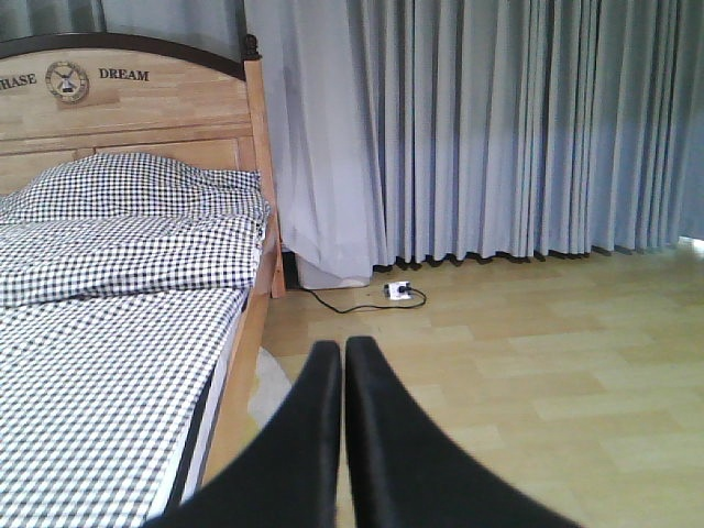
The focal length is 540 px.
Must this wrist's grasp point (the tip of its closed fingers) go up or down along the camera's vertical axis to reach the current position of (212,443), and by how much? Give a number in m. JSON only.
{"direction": "down", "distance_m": 0.339}

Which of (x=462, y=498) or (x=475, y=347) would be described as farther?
(x=475, y=347)

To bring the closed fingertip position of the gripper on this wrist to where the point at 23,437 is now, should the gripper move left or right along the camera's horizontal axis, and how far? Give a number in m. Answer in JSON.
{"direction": "left", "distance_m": 0.510}

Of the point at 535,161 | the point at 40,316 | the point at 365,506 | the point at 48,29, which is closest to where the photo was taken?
the point at 365,506

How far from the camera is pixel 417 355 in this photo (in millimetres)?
1805

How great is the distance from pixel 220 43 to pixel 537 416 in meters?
1.814

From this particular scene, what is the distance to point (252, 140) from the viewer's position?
224.8cm

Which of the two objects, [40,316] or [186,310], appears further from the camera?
[40,316]

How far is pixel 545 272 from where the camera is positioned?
2575 mm

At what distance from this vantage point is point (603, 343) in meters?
1.963

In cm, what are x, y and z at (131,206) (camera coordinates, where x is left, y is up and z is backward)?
(65.3, 10.4, -170.0)

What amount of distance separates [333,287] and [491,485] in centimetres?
225.7

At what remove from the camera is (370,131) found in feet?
8.059

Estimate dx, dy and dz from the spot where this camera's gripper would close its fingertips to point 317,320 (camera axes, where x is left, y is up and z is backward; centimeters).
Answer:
(9.1, -27.9, -195.3)

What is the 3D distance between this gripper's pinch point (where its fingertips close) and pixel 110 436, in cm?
88.3

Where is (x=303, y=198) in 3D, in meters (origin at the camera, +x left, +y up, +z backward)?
(0.168, 0.181, -2.395)

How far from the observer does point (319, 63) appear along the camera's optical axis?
91.00 inches

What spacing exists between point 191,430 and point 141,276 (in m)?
0.519

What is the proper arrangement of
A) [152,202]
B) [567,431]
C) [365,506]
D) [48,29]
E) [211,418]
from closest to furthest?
[365,506] → [211,418] → [567,431] → [152,202] → [48,29]

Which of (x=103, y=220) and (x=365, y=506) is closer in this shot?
(x=365, y=506)

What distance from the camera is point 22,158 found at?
2.212 metres

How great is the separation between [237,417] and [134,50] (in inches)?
61.57

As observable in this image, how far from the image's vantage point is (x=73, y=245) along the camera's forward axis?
1.372 metres

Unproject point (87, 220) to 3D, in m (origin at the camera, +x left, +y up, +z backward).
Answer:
(0.734, 0.055, -1.581)

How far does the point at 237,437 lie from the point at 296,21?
1686 millimetres

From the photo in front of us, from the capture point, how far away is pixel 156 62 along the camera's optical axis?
213.4 centimetres

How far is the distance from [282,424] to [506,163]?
265.2 cm
